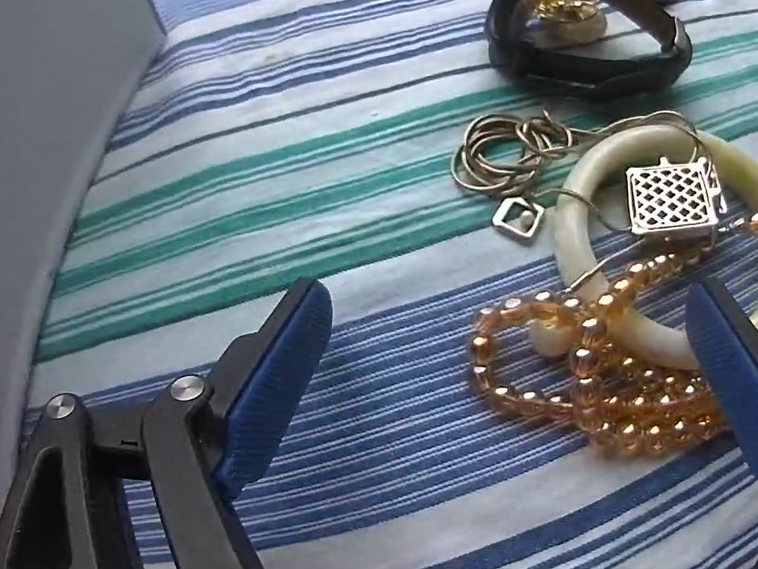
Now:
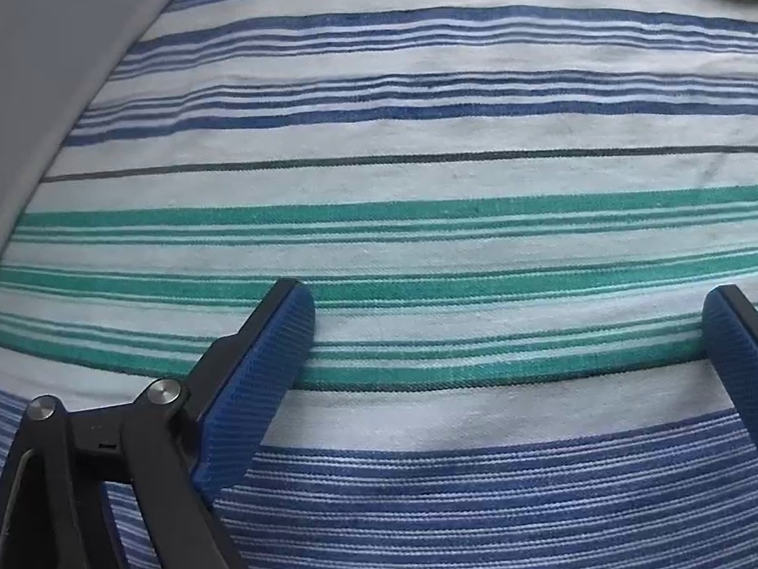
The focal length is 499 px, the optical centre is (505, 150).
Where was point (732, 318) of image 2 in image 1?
on the gripper
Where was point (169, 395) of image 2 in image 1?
on the gripper
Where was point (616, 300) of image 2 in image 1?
out of view
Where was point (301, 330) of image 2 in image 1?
on the gripper
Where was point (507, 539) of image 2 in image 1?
out of view
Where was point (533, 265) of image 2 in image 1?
out of view
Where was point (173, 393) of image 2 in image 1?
on the gripper
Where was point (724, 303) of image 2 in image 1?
on the gripper
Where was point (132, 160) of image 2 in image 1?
out of view
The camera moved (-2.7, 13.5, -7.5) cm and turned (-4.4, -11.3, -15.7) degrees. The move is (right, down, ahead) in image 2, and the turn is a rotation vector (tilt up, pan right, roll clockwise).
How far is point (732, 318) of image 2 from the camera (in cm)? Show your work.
In image 1: it moves with the camera, so can't triangulate
Depth by eye ≈ 9.6 cm
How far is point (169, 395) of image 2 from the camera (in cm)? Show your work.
In image 1: it moves with the camera, so can't triangulate
Depth by eye ≈ 6.4 cm
